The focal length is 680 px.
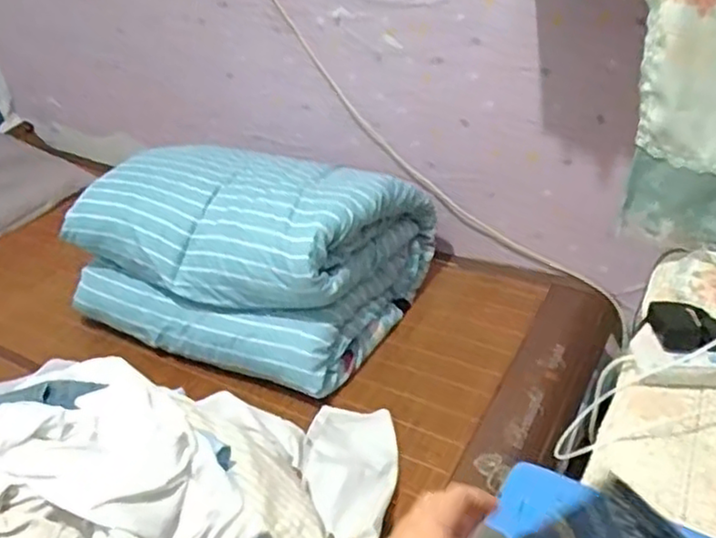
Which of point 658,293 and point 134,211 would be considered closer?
point 658,293

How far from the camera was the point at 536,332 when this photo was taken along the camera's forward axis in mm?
1399

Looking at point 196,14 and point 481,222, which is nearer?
point 481,222

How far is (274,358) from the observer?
1.31 m

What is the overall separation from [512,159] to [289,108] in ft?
1.96

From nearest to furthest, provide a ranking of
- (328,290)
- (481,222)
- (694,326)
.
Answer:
(694,326), (328,290), (481,222)

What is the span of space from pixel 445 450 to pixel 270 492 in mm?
385

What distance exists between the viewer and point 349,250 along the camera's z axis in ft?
4.25

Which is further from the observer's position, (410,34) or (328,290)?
(410,34)

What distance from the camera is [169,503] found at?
0.84m

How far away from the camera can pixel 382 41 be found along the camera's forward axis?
1499mm

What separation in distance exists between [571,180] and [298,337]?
0.67m

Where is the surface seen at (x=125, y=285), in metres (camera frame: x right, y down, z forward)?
(-0.500, 0.036, 1.468)

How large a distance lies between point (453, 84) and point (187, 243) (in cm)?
64.4

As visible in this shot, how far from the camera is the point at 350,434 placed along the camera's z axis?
1227 mm

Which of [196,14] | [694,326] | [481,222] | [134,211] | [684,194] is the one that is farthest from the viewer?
[196,14]

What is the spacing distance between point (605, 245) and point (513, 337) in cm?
28.1

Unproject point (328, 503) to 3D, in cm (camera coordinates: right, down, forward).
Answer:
(-4.6, 36.5, 106.1)

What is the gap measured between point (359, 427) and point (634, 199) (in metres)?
0.62

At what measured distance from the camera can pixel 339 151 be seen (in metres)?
1.71

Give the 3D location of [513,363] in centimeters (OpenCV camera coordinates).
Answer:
(31.4, 19.1, 137.3)

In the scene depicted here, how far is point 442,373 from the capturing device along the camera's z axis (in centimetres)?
139.3

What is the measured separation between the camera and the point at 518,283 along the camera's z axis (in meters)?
1.56
